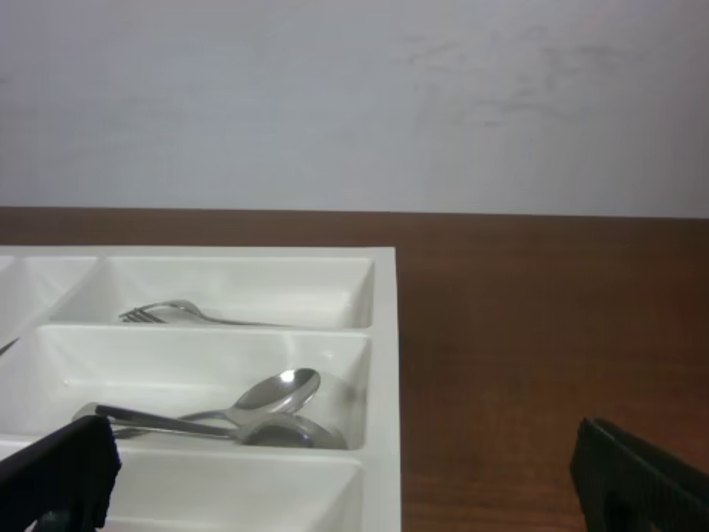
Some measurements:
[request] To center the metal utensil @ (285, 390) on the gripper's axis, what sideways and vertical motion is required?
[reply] 3.6 cm left, 13.9 cm down.
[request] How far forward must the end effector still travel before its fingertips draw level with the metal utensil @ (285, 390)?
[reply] Roughly 18.4 cm.
